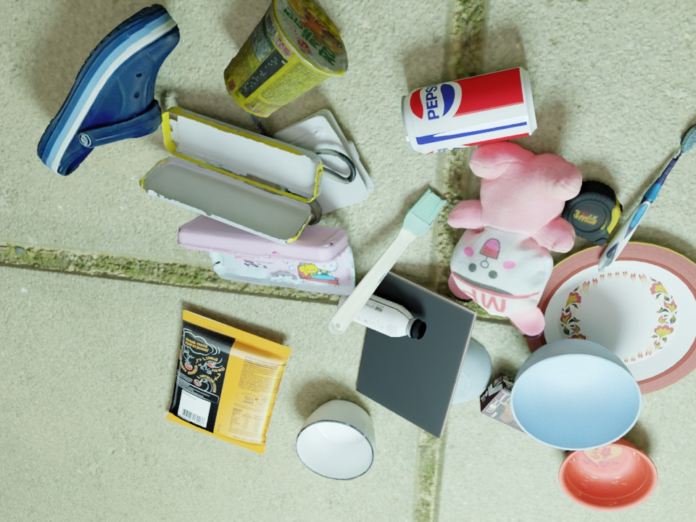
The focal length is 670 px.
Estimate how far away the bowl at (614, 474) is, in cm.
92.5
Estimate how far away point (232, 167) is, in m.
0.715
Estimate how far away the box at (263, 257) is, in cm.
81.4
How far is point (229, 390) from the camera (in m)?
0.960
